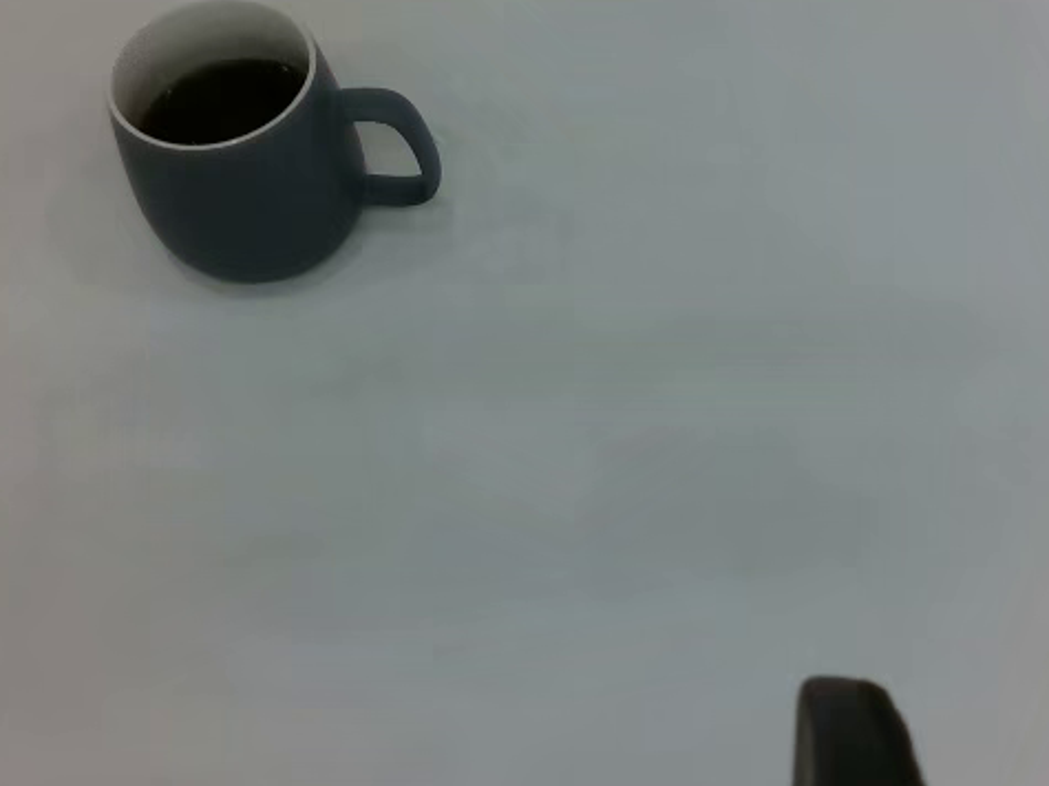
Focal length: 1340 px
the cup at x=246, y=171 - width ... 9.4 centimetres
